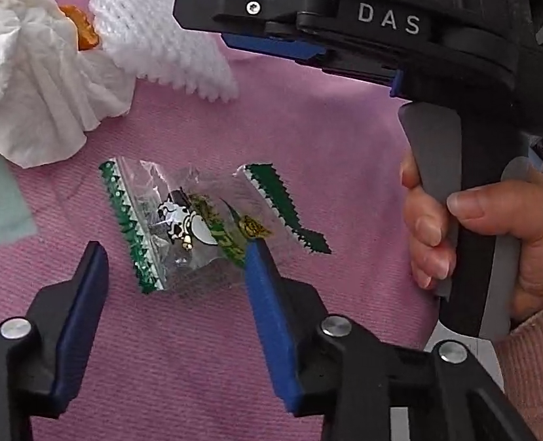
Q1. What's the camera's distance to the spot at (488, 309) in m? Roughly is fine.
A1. 0.16 metres.

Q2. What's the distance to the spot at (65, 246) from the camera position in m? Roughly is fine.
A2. 0.12 metres.

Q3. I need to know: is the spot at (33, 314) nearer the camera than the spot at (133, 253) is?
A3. Yes.

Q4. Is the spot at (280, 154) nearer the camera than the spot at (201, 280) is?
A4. No.

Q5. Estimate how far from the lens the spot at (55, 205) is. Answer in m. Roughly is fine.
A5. 0.12 metres.

